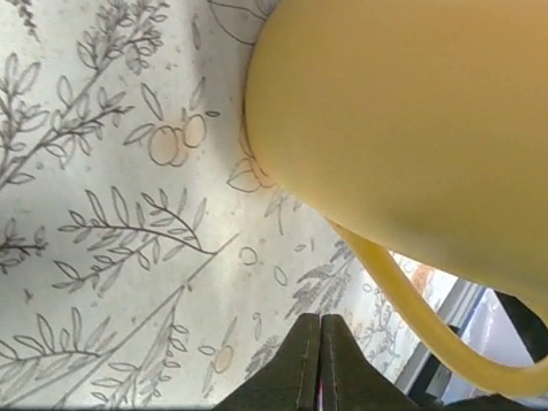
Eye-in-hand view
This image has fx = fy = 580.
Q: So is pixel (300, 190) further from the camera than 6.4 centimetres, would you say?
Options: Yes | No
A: Yes
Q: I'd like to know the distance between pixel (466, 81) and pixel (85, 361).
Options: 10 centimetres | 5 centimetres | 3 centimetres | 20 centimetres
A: 10 centimetres
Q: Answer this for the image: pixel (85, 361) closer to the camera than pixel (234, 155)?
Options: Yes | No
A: Yes
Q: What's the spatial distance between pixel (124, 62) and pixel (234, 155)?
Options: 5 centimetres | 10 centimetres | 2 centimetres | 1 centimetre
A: 5 centimetres
